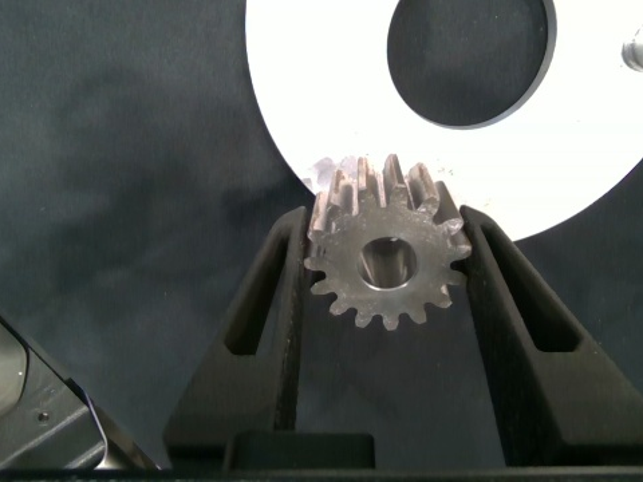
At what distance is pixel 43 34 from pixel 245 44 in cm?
6.8

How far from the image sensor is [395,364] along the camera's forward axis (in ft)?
0.626

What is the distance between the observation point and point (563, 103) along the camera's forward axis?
5.12 inches

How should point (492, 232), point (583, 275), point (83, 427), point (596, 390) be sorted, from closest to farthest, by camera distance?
point (596, 390)
point (492, 232)
point (583, 275)
point (83, 427)

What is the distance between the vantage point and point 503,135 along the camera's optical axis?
13.6cm

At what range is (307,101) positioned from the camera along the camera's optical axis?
0.137 meters

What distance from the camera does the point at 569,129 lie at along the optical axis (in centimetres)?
13.3

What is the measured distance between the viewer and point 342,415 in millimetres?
207

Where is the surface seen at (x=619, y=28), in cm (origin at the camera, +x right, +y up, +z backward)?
(8.5, 6.0, -11.9)

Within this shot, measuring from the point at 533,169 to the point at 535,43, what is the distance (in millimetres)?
39

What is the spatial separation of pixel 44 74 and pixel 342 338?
0.486 ft

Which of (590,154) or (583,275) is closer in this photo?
(590,154)

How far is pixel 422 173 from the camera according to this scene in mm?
117

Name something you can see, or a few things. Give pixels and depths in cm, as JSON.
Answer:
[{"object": "planetary gear", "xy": [385, 260], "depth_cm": 11.9}]

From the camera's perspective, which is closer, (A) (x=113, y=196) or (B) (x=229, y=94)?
(B) (x=229, y=94)

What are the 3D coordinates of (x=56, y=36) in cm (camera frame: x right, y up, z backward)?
(-8.8, 6.8, -14.8)

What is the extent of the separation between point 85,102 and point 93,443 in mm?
249

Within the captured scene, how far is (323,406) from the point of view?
205mm
